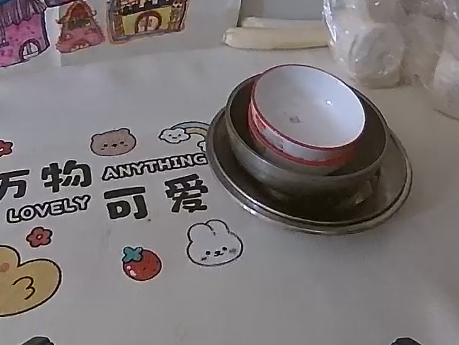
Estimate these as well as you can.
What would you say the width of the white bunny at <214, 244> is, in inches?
1.6in

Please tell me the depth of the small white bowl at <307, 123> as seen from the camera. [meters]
0.410m

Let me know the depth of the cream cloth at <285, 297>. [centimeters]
35.9cm

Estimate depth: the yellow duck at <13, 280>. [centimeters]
34.8cm

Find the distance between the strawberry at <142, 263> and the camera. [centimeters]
36.9cm

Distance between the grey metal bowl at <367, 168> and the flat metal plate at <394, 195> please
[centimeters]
4.7cm

